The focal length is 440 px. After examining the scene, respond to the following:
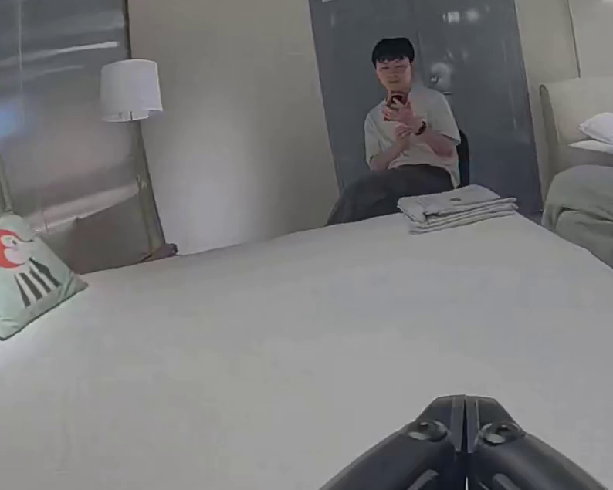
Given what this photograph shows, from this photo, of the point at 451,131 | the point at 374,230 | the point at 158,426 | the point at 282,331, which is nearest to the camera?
the point at 158,426

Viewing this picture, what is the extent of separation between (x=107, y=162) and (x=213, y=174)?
0.768m

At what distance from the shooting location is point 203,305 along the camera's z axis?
98.6 centimetres

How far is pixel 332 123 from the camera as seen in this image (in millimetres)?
2958

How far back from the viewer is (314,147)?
118.24 inches

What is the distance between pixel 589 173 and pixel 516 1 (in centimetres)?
228.9

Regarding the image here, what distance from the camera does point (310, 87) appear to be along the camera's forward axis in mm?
2910

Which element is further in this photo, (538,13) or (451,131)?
(538,13)

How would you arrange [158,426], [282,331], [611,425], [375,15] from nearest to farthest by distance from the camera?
[611,425], [158,426], [282,331], [375,15]

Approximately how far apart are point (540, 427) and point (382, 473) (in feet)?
1.197

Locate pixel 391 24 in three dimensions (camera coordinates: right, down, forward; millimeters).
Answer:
(494, -1507, 2731)

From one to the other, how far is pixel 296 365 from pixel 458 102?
267.4 cm

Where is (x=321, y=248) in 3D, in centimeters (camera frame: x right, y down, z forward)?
(4.1, 0.9, 122.9)

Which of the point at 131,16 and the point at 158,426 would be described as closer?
the point at 158,426

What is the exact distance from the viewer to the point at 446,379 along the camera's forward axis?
484mm

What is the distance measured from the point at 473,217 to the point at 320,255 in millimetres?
422

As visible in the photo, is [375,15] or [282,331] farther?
[375,15]

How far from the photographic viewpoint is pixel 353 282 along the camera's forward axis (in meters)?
0.899

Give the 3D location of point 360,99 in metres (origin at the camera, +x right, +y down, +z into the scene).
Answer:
(0.330, -0.983, 2.889)

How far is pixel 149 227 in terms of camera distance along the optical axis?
305.1 cm

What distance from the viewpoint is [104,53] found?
2.736 m

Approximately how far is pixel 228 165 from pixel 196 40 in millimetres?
927

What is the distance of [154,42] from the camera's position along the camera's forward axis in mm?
3001
